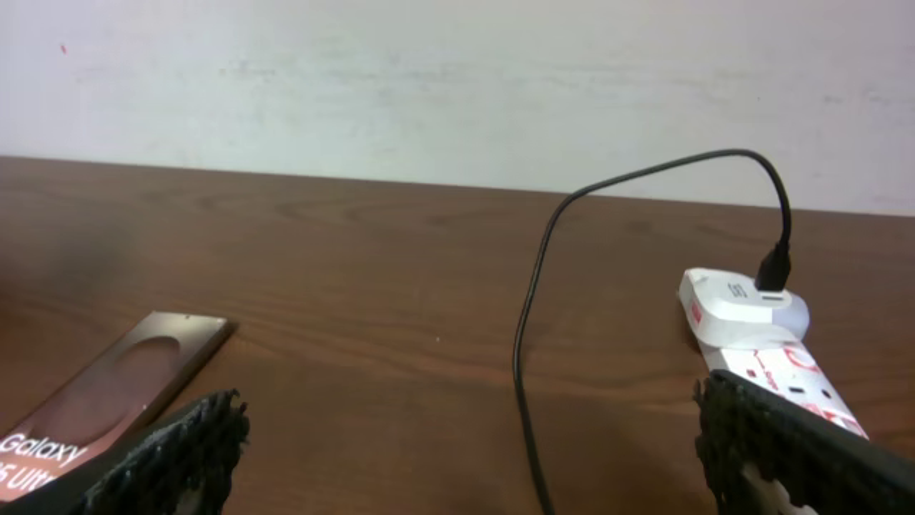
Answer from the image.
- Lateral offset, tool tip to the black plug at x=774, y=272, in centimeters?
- Roughly 21.5 cm right for the black plug at x=774, y=272.
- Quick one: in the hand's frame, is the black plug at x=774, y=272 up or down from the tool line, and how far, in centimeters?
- For the arm to point straight at the black plug at x=774, y=272, its up/down shift in the end effector's frame is 6.8 cm down.
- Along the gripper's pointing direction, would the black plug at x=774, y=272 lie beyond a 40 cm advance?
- No.
